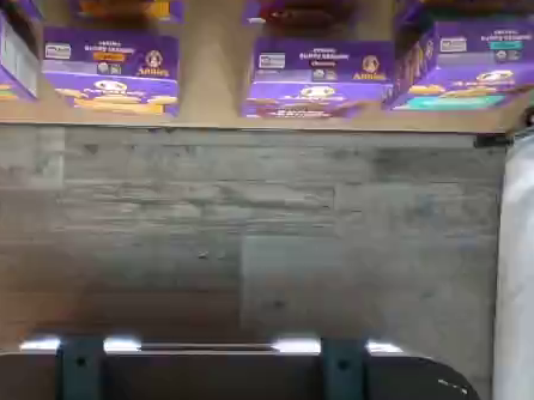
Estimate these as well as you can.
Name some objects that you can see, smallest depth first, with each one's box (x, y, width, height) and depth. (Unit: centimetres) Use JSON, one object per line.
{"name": "purple snack box", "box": [388, 19, 146, 91], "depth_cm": 73.6}
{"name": "purple snack box", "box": [242, 37, 152, 82], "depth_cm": 74.1}
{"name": "purple snack box", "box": [43, 28, 135, 87], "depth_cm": 74.5}

